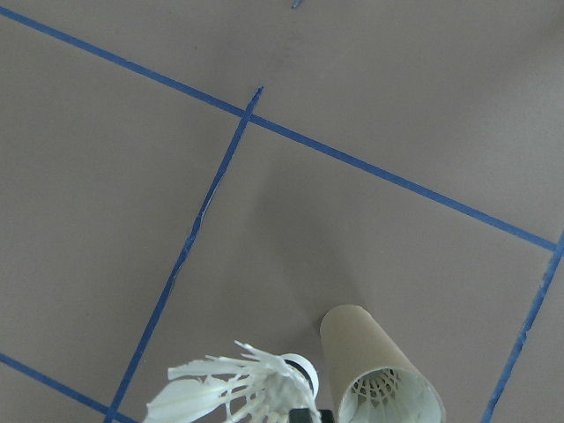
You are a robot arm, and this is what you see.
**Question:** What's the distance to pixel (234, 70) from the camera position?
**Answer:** ~51.0 centimeters.

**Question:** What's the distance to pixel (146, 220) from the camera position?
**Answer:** ~50.7 centimeters.

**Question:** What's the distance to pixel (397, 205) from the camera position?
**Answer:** ~49.0 centimeters.

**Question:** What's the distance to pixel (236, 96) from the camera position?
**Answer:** ~50.8 centimeters.

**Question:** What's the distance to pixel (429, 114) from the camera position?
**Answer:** ~49.3 centimeters.

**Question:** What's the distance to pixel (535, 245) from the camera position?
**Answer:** ~47.8 centimeters.

